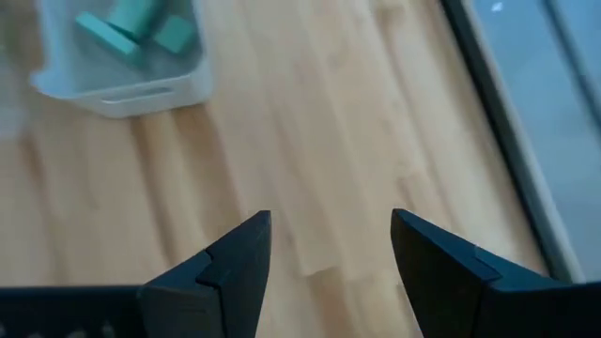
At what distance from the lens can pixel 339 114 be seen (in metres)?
0.361

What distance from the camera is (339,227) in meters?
0.341

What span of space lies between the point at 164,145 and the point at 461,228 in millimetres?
353

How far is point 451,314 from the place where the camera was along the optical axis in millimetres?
70

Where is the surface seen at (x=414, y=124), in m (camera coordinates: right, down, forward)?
(0.132, -0.055, 0.372)

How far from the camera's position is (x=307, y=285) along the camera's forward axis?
1.074 feet

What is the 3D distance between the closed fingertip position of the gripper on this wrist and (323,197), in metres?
0.235

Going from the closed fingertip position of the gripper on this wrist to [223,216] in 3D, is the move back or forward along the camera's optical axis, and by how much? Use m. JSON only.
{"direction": "forward", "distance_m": 0.216}

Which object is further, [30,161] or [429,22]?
[429,22]

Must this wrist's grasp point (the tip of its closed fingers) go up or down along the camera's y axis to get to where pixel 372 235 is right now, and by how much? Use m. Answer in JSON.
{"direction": "down", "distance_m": 0.056}

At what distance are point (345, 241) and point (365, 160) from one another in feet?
0.317

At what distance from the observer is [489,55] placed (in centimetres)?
38.4

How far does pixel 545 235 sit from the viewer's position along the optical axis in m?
0.365

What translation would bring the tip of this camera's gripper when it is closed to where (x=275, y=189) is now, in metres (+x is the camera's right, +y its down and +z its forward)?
(-0.045, 0.004, 0.228)

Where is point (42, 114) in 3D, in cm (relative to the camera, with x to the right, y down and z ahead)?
(-27.5, -5.7, 31.4)

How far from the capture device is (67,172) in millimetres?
310

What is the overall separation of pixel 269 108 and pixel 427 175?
0.204 meters

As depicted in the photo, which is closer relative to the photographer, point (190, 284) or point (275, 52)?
point (190, 284)

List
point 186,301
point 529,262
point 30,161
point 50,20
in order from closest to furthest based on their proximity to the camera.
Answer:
point 186,301, point 50,20, point 30,161, point 529,262

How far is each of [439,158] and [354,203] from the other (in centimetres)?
12.1

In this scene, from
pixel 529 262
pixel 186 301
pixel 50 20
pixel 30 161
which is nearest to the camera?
pixel 186 301

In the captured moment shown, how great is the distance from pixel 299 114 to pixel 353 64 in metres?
0.094

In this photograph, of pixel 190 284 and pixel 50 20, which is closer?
pixel 190 284

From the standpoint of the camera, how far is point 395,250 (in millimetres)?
101

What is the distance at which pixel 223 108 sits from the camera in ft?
1.123

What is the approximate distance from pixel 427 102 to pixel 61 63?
0.392m

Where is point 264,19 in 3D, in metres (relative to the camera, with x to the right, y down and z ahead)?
(-0.051, -0.180, 0.365)
